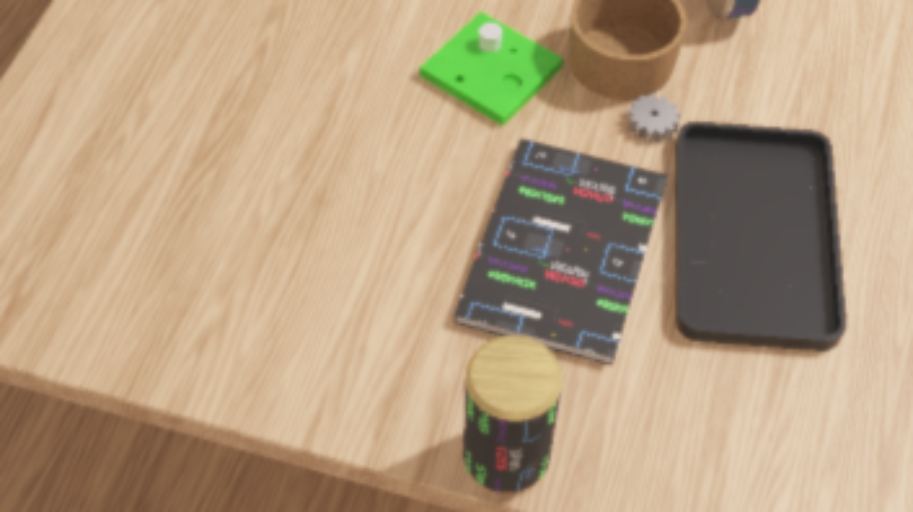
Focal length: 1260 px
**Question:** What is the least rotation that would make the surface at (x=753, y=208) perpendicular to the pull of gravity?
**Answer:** 0°

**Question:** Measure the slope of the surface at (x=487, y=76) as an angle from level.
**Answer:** 1°

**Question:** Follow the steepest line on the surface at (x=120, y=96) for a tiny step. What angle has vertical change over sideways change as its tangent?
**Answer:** 0°

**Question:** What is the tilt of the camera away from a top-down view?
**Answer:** 36°

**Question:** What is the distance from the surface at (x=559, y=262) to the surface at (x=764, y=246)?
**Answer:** 6.9in

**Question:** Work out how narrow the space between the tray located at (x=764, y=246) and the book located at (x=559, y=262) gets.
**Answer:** 0.3in

